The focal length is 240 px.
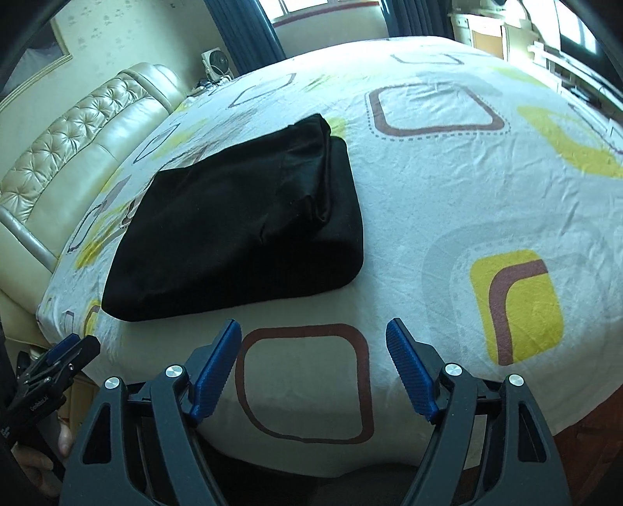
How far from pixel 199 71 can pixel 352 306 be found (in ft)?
9.152

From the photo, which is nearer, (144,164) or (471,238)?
(471,238)

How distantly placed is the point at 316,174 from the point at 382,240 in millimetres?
72

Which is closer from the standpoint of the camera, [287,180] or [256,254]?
[256,254]

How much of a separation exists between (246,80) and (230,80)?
1061mm

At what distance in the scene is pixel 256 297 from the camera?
0.177 metres

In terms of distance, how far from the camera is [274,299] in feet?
0.579

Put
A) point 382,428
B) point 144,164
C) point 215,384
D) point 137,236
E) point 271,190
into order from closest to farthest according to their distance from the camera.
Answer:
point 215,384, point 382,428, point 271,190, point 137,236, point 144,164

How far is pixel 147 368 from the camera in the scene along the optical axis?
0.179 metres

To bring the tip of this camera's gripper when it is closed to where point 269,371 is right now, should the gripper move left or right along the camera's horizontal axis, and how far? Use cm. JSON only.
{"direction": "left", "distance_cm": 3.3}

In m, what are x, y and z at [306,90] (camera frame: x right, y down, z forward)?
(-0.021, -0.410, 0.471)

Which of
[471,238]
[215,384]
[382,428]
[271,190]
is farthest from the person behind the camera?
[271,190]

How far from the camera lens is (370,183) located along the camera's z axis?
0.725 ft

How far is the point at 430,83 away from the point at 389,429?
54.5 cm

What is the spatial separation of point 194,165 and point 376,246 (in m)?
0.269

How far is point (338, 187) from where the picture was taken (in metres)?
0.177

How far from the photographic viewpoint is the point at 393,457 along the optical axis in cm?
10.0

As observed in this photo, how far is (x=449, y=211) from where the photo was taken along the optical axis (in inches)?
6.94

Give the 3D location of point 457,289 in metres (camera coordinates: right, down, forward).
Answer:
(0.096, 0.020, 0.141)

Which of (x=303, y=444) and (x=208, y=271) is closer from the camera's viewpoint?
(x=303, y=444)

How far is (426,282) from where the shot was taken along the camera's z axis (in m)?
0.151

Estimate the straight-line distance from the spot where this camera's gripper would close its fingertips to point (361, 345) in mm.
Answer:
35

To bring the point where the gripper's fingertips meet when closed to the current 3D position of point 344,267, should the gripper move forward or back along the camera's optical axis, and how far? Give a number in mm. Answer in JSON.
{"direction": "forward", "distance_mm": 29}

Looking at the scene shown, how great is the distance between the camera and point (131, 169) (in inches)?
27.60

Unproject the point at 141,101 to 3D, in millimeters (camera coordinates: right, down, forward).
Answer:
(-1097, -1010, 950)

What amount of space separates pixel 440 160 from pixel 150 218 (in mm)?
348

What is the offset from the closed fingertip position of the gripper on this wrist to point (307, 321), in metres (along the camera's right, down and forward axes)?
(-0.006, 0.006, 0.033)
